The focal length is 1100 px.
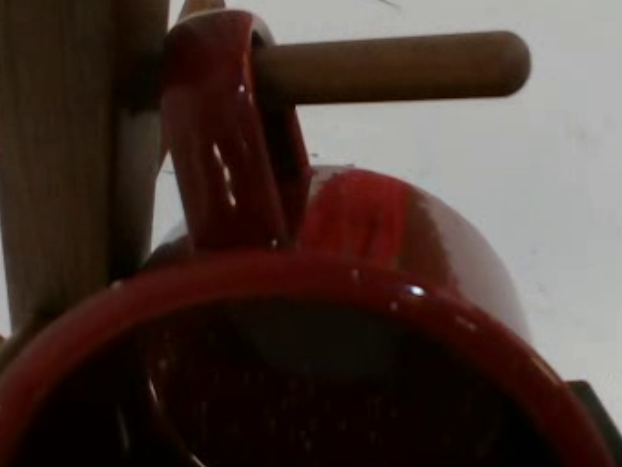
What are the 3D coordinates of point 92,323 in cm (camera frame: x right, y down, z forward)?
(-2.7, 1.1, 13.5)

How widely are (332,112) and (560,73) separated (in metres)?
0.132

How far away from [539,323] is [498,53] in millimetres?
357

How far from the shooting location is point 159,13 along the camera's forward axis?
173 millimetres

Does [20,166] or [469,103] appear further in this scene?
[469,103]

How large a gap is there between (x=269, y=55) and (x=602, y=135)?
43.6cm

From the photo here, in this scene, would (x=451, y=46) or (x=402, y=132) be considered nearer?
(x=451, y=46)

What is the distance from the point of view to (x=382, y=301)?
0.131 meters

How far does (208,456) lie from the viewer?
200 millimetres

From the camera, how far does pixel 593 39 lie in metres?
0.611

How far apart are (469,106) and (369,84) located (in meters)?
0.416

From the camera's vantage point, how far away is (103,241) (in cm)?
19.7

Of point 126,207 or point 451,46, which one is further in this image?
point 126,207

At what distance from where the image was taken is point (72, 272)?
0.206m

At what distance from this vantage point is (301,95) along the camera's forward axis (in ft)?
0.534

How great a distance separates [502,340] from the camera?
5.18 inches

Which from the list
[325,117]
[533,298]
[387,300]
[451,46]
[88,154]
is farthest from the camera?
[325,117]

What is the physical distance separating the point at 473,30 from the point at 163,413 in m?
0.442

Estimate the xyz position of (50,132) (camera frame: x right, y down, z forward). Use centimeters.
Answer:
(-4.2, -1.6, 18.0)

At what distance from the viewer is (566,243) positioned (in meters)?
0.524

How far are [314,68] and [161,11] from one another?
29 millimetres

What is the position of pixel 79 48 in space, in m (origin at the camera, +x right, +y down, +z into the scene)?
(-0.034, -0.027, 0.164)

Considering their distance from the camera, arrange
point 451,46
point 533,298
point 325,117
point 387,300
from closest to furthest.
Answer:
point 387,300 < point 451,46 < point 533,298 < point 325,117
